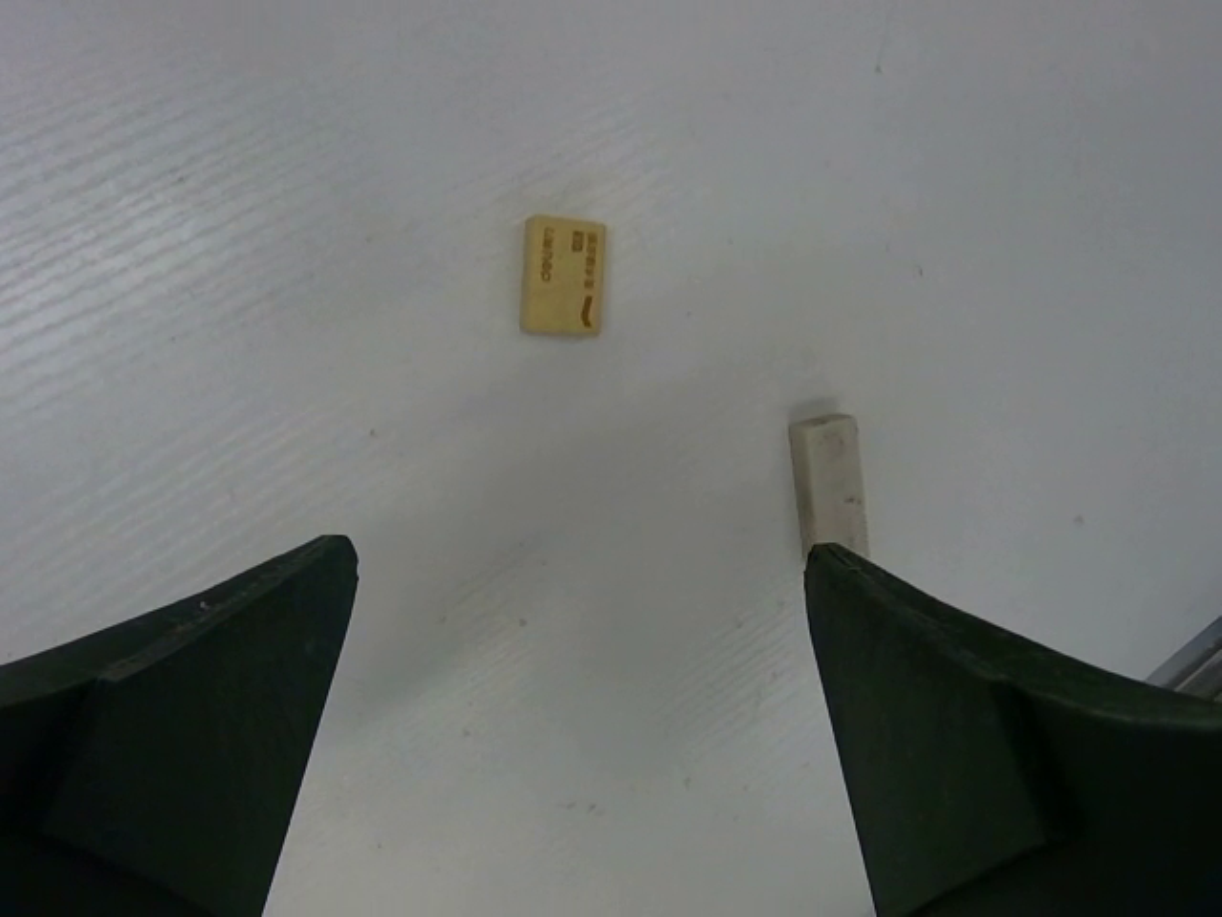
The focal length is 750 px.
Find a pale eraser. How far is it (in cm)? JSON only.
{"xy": [825, 449], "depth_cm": 24.8}
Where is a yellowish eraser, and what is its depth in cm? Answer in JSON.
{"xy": [566, 249], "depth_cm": 21.0}
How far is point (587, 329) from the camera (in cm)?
21.6
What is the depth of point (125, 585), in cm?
19.8
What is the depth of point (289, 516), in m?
0.209
